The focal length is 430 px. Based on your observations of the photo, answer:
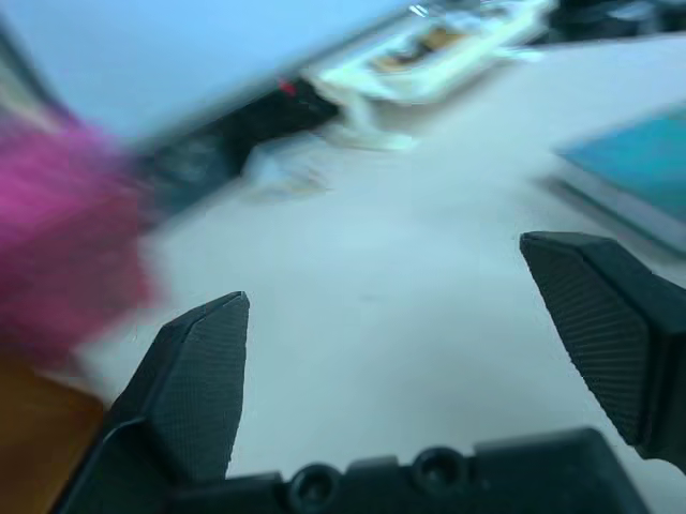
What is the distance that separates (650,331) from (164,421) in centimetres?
7.6

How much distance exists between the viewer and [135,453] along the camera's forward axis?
0.07m

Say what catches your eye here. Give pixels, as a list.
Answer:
- book (64, 246)

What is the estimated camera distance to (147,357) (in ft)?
0.25

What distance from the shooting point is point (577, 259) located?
3.16 inches

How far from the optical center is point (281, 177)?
56.2 centimetres

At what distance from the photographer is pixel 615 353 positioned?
72 millimetres

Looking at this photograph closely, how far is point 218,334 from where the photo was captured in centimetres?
9.0

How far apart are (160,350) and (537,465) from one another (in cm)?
6.2

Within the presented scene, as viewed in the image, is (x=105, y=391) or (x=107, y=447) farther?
(x=105, y=391)

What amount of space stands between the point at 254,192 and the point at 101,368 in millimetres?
282

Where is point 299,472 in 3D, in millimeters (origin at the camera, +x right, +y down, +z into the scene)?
(-6, 27, 54)

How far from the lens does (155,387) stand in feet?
0.23

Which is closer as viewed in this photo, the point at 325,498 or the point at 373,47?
the point at 325,498

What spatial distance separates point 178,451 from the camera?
0.07 m

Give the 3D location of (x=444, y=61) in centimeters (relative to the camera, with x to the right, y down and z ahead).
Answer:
(14.5, -28.5, 60.6)

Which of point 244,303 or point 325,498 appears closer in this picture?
point 325,498
